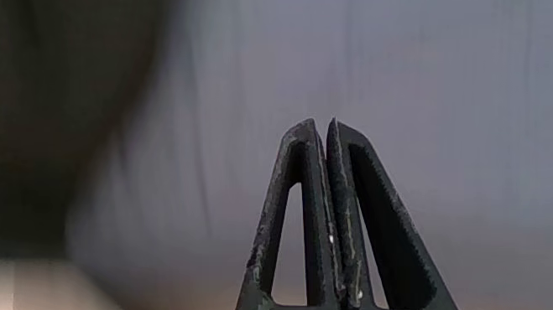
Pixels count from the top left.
The distance from the camera to pixel x=123, y=32 is 33.7 cm.
Pixel x=491, y=121 lies at roughly 36.8 cm from the camera.
Looking through the camera, pixel x=516, y=35 is about 37.4 cm away.
